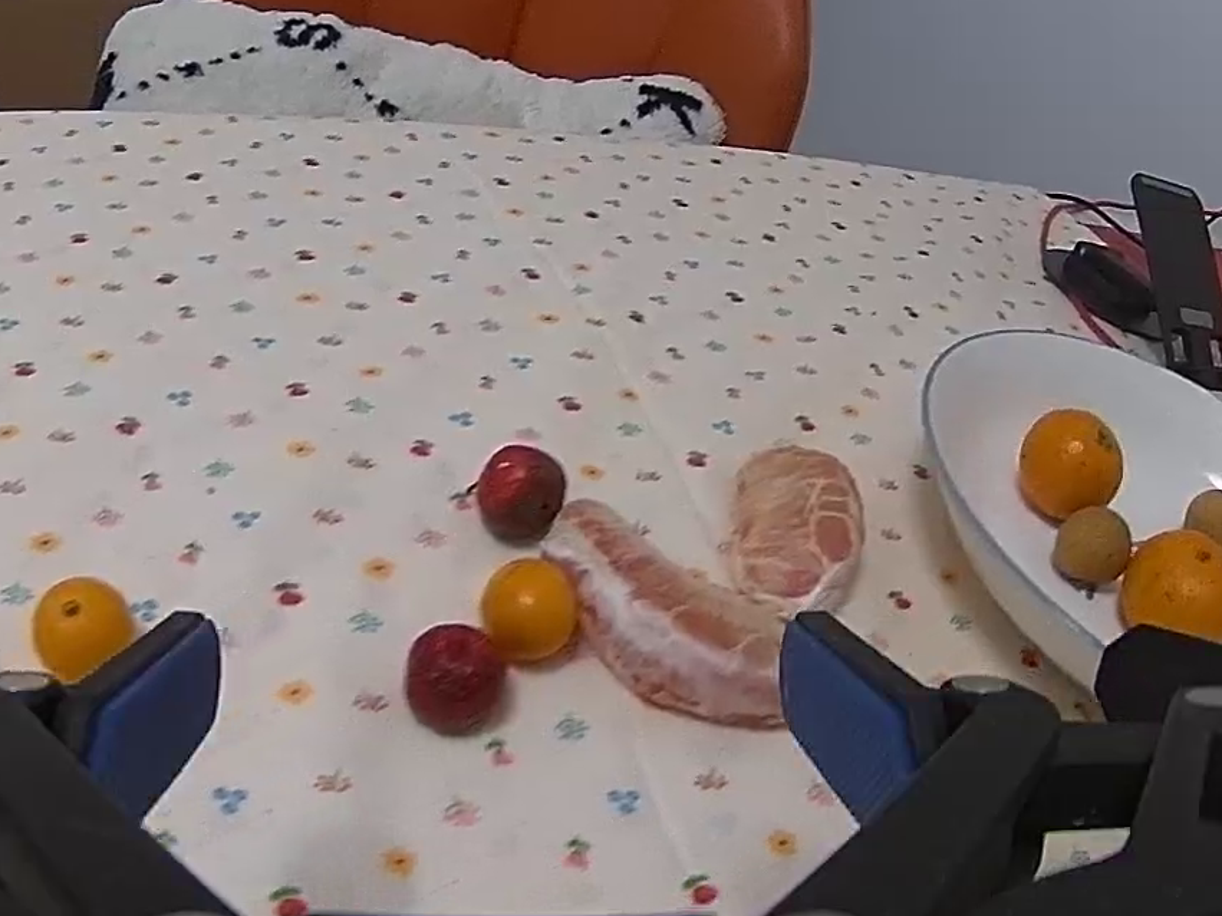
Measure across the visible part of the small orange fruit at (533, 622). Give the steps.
Actual span ≈ 2.7 cm
Edges: (513, 560), (547, 662)
Span in the image = √((547 - 513)² + (662 - 560)²) = 108 px
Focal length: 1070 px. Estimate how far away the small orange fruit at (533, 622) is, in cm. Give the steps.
Distance = focal length · actual span / span in the image = 1070 · 2.7 / 108 = 26.8 cm
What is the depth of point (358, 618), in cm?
26.8
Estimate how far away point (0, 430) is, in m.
0.296
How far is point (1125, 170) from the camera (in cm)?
113.5
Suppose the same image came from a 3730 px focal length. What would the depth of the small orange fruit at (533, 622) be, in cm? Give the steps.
Distance = focal length · actual span / span in the image = 3730 · 2.7 / 108 = 93.2 cm
